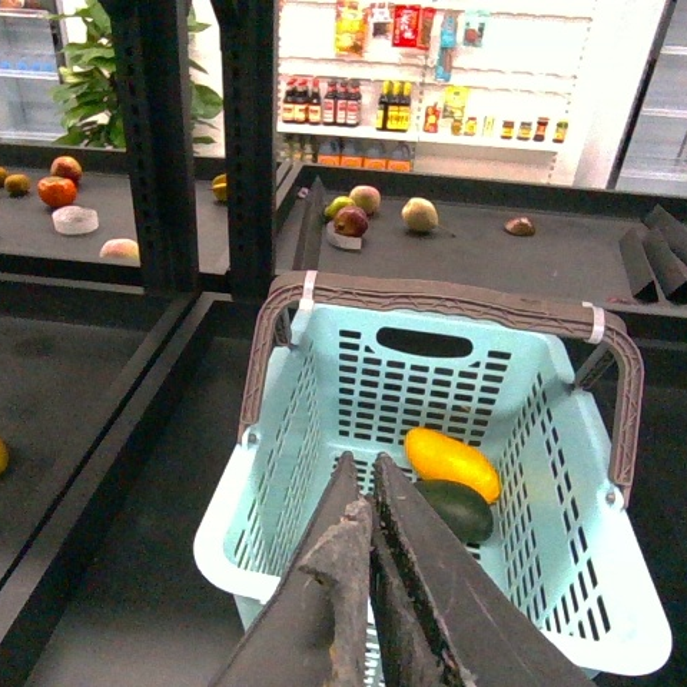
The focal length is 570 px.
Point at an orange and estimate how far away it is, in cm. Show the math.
Position in the image: (56, 192)
Endpoints: (37, 192), (76, 192)
Apparent span = 76 − 37 = 39 px
Actual span ≈ 9.1 cm
Distance from the camera = focal length × actual span / apparent span = 570 × 9.1 / 39 = 133.0 cm
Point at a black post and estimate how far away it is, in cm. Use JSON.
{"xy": [149, 29], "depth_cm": 73.8}
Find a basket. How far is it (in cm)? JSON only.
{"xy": [384, 357], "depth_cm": 65.2}
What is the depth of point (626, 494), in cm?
40.1
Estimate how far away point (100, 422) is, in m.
0.662
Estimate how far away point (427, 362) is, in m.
0.649
